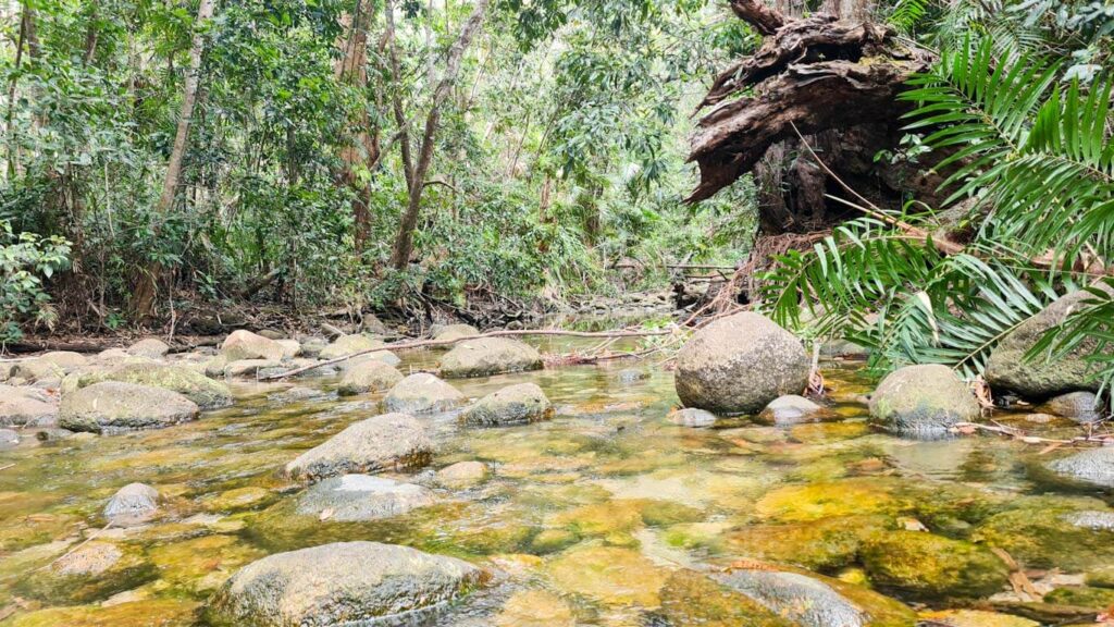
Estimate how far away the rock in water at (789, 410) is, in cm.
370.7
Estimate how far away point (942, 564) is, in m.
1.79
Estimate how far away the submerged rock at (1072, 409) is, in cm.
322.5
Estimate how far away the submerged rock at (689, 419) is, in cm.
377.1
